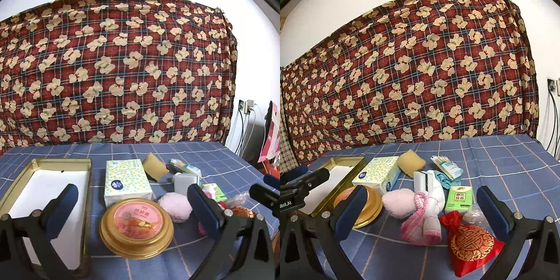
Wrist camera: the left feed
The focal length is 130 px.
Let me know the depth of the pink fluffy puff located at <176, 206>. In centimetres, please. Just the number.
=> 22.0
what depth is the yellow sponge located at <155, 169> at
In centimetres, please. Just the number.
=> 33.0
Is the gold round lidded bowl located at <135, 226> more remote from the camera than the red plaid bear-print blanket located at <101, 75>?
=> No.
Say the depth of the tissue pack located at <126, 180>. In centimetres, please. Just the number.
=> 25.5
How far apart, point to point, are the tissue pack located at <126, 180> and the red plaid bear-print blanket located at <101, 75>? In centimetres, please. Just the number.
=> 38.6
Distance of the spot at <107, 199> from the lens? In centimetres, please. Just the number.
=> 22.3
